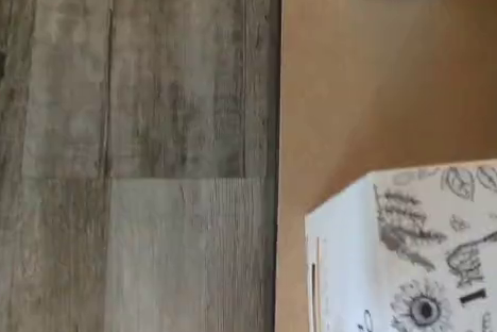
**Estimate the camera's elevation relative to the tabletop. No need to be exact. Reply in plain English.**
It's 343 mm up.

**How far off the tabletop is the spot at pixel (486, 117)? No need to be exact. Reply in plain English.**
It's 0 mm up.

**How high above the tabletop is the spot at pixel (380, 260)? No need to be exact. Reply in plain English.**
It's 180 mm up.

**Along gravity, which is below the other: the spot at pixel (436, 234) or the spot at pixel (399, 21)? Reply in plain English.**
The spot at pixel (399, 21) is lower.

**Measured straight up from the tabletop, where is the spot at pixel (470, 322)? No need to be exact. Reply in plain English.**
It's 185 mm up.

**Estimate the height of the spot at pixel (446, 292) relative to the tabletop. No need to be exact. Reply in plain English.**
Its height is 184 mm.

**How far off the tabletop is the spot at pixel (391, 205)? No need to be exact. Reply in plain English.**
It's 182 mm up.

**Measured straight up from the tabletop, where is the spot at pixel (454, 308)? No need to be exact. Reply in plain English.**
Its height is 185 mm.

